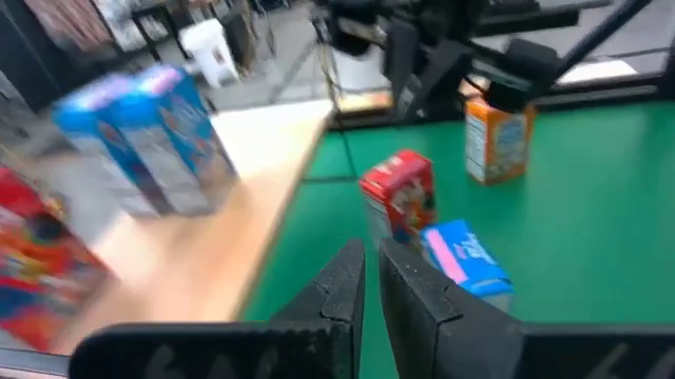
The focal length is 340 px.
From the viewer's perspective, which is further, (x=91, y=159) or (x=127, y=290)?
(x=91, y=159)

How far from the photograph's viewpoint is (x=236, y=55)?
3.785 m

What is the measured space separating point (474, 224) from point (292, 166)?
0.248m

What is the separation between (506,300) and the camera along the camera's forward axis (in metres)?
0.247

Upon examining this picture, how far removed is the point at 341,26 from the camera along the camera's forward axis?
0.304 meters

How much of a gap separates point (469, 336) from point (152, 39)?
4471mm

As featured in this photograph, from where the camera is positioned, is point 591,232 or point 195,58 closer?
point 591,232

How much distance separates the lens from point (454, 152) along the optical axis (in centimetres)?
57.8

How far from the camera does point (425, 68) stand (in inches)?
10.89

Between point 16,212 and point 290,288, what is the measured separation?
0.916 ft

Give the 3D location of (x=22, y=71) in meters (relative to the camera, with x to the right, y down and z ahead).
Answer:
(-3.640, -1.397, 3.876)

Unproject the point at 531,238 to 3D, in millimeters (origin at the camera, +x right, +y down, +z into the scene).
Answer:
(230, 55, 409)

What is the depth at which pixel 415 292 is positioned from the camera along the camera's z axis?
69 mm

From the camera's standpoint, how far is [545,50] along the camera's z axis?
0.254 metres

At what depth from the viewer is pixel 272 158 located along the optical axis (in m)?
0.398

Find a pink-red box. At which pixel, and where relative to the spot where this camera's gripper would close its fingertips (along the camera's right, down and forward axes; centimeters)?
[401, 195], offset (5.4, -1.6, 25.1)

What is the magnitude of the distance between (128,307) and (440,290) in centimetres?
28.2

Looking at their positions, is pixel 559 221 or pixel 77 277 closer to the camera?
pixel 77 277
